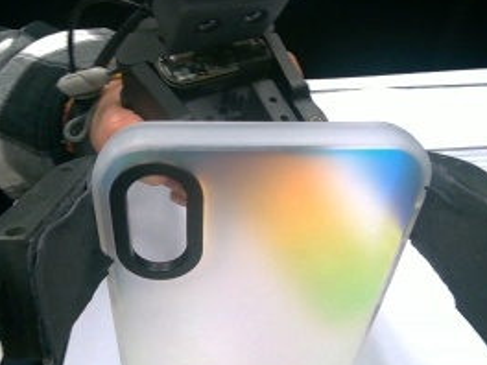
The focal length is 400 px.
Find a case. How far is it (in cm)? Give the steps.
Position in the image: (248, 286)
Edge pixels: (102, 247), (401, 247)
Size in pixels = 401 - 102 = 299 px
True size ≈ 6.4 cm
Distance from the camera = focal length × true size / size in pixels = 400 × 6.4 / 299 = 8.6 cm
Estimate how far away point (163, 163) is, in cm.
7.4
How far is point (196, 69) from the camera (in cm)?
15.8
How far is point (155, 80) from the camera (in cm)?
15.6
